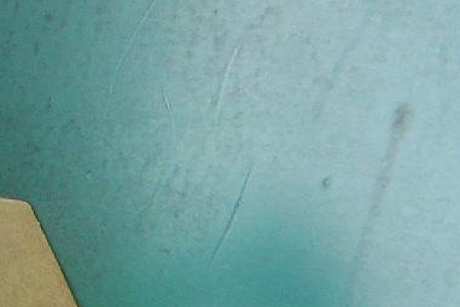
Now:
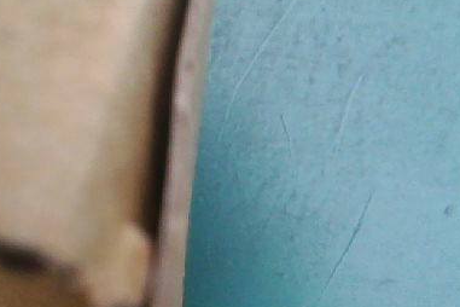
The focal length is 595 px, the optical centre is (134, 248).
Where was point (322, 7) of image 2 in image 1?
out of view
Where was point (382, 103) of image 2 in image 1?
[258, 75]
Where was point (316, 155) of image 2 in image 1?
[197, 130]
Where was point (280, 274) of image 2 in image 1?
[166, 251]
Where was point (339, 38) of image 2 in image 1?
[215, 11]
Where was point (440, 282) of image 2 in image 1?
[321, 255]
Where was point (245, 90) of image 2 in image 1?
[127, 67]
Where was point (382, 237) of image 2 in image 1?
[263, 211]
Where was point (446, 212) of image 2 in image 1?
[325, 183]
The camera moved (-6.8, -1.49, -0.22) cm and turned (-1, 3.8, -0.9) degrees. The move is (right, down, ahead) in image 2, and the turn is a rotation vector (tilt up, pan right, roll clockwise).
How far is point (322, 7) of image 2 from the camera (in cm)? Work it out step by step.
In image 1: out of view, so can't triangulate
Depth ≈ 25.6 cm
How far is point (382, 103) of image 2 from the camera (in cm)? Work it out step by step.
In image 1: (258, 75)
Lens distortion: small
Corrected for the turn = (258, 75) rotated by (1, -3.8, 0.9) degrees = (221, 67)
Disparity in x = 221 − 382 = -161 px
Pixels from centre = 221 − 134 = 87 px
Depth = (focal length × move right − pixels from centre × move ahead) ÷ disparity = (595 × (-6.8) − 87 × (-0.22)) ÷ (-161) = (-4046 − (-19.14)) ÷ (-161) = -4026.86 ÷ (-161) = 25.0 cm
